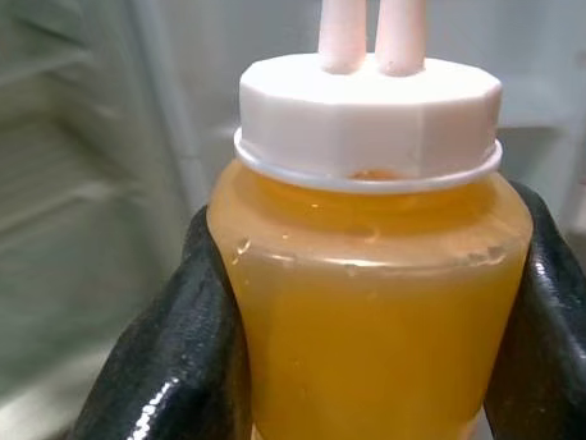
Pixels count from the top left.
Distance (the surface at (292, 299), the surface at (333, 357))	0.9 centimetres
range to the surface at (292, 299)	6.1 centimetres
the surface at (321, 94) depth (from camera)	5.8 centimetres
true distance the surface at (570, 35) to the surface at (174, 279)	45.3 centimetres
depth of the surface at (293, 136)	6.0 centimetres
